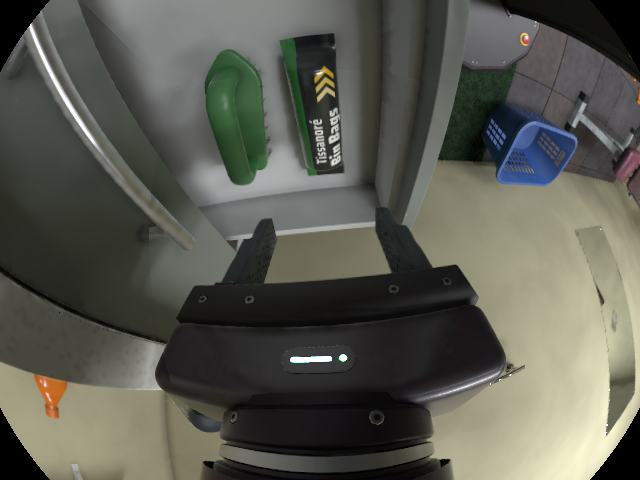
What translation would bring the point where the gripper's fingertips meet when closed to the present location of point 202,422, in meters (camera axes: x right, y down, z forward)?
(-0.103, 0.167, -0.044)

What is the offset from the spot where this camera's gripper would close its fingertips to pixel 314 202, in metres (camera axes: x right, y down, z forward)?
(-0.012, -0.048, 0.180)

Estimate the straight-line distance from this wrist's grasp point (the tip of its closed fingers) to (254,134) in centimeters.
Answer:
14.8

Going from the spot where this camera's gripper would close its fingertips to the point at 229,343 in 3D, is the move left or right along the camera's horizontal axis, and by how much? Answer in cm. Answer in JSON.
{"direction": "left", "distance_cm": 3.1}

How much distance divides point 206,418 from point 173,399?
0.246 ft

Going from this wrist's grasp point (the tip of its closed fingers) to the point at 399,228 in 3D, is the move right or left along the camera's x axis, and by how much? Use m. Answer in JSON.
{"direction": "right", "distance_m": 0.045}

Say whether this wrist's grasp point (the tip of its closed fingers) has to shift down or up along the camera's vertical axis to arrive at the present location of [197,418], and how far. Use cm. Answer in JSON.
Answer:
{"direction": "down", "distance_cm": 16.1}

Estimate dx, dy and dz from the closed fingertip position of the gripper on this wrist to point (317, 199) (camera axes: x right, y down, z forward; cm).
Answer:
(-0.7, -5.3, 18.3)

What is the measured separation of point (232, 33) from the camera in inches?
5.48

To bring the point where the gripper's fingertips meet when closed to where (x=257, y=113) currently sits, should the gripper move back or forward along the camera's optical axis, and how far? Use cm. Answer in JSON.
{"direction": "forward", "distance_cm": 3.7}

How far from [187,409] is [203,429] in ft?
0.084

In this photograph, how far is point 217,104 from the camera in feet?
0.477

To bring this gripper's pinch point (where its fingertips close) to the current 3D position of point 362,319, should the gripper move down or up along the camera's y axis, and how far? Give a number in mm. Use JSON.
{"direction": "down", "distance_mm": 36}

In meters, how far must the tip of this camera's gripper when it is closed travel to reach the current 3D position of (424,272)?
0.099

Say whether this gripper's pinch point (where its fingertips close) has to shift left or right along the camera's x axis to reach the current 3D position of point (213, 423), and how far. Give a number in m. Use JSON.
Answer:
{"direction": "left", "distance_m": 0.096}

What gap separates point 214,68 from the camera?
14.7 centimetres

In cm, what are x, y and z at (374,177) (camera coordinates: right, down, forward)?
(8.9, -10.2, 33.9)

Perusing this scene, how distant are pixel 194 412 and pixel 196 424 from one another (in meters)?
0.030

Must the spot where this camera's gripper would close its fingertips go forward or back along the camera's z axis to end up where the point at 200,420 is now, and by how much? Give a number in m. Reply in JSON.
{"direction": "back", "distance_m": 0.045}

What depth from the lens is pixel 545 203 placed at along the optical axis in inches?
31.54
